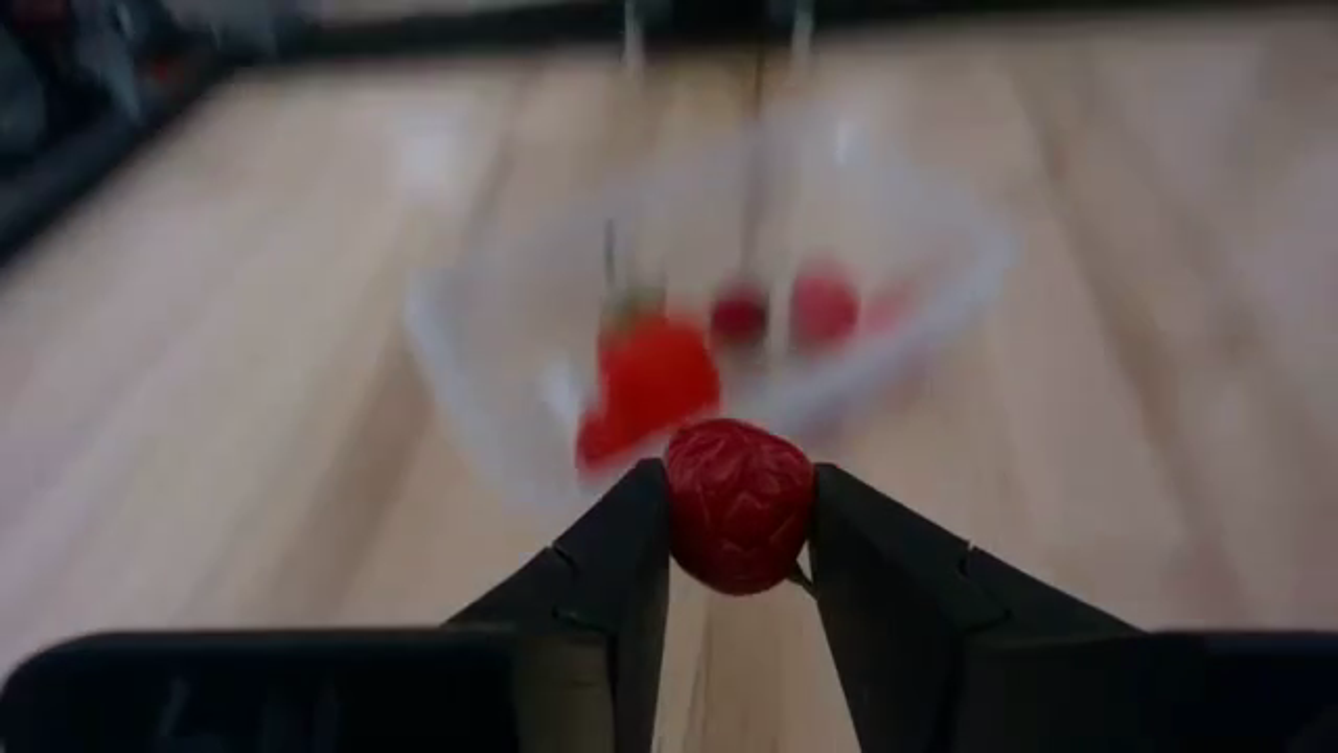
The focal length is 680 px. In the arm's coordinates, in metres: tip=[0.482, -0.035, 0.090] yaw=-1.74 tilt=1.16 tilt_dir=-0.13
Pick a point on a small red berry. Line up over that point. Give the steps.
Small red berry: pixel (736, 498)
Going straight down, the gripper lands at: (736, 501)
Offset right in the picture ≈ 0.000 m
Offset up in the picture ≈ -0.009 m
Picture right, in the arm's axes = (cos(yaw), sin(yaw)) = (cos(-1.74), sin(-1.74)) = (-0.168, -0.986)
Picture up, in the arm's axes = (-sin(yaw), cos(yaw)) = (0.986, -0.168)
Move = offset right · picture right + offset up · picture up = 0.000 · (-0.168, -0.986) + (-0.009) · (0.986, -0.168) = (-0.009, 0.002) m
Target = tip + move = (0.482, -0.035) + (-0.009, 0.002) = (0.473, -0.033) m
Length of the move = √((-0.009)² + 0.002²) = 0.009 m
Lined up to begin with (within 0.02 m)? 0.009 < 0.02, so yes
